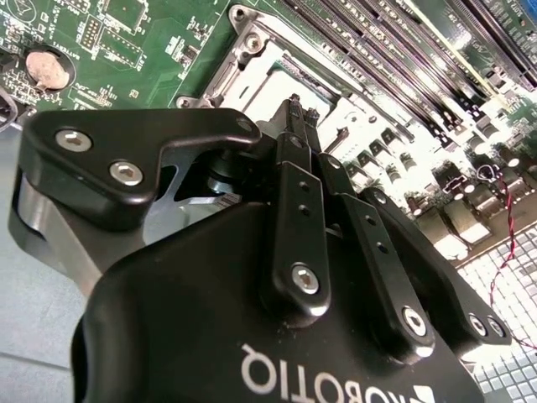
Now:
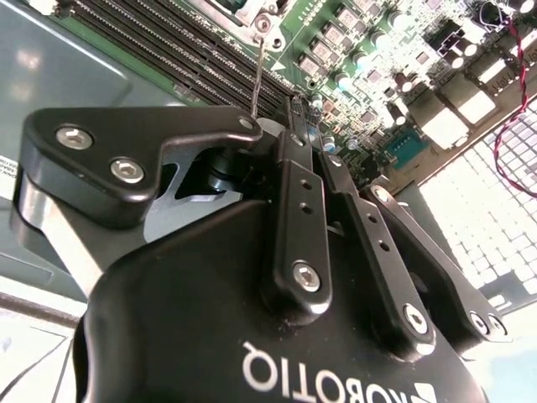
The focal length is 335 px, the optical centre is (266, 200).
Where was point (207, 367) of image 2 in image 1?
on the gripper
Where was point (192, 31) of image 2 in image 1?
hidden
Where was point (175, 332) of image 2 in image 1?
on the gripper
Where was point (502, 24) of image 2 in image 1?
[494, 178]
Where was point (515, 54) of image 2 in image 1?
[504, 194]
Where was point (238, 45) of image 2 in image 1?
hidden
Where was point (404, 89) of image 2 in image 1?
[414, 213]
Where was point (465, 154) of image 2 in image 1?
[466, 266]
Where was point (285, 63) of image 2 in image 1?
hidden
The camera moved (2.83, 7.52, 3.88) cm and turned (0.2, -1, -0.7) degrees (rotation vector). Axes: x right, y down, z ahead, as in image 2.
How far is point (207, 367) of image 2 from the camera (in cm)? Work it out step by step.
Same point in image 1: it moves with the camera, so can't triangulate
Depth by eye: about 5.5 cm
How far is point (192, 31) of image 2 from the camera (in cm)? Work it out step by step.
Same point in image 1: hidden, so can't triangulate
Depth by eye: about 18.1 cm
